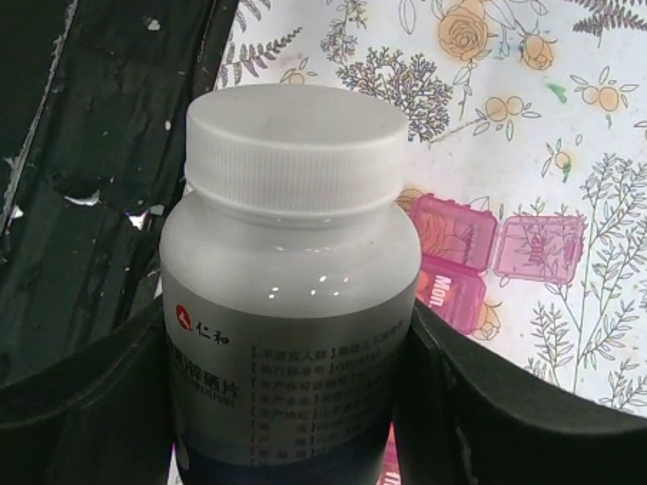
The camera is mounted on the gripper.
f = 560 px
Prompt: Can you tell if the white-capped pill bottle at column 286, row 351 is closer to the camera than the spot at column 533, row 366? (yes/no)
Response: yes

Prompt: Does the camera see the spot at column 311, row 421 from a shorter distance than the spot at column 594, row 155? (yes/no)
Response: yes

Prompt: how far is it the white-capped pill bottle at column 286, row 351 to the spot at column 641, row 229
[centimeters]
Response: around 25.7 centimetres

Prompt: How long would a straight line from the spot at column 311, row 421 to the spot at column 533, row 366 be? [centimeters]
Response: around 20.3 centimetres

